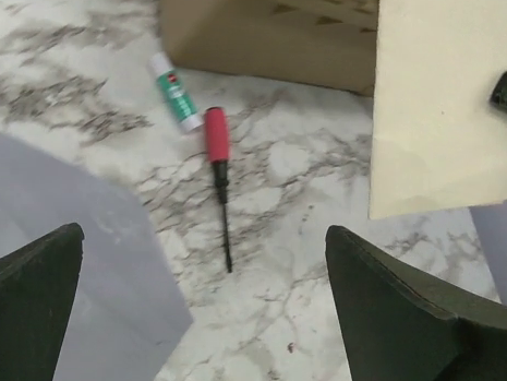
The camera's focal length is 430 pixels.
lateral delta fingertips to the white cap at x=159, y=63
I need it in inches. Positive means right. -2.2
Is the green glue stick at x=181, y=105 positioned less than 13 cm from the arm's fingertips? no
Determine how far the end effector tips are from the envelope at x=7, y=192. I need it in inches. 9.0
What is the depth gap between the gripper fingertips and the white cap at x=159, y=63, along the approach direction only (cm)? 27.5
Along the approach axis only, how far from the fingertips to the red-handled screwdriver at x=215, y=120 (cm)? 23.9
